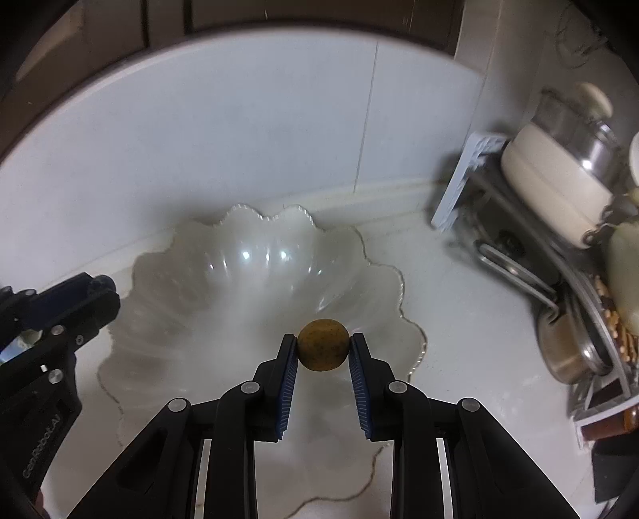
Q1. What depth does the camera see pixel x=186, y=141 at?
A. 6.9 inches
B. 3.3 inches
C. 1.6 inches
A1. A

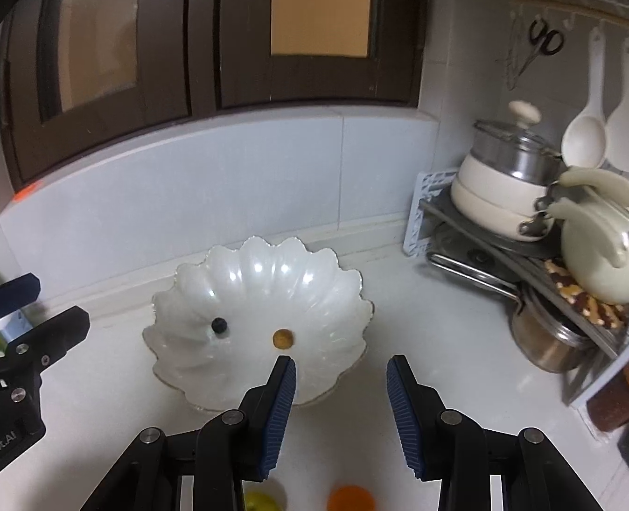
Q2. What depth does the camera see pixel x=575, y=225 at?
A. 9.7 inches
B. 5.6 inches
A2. A

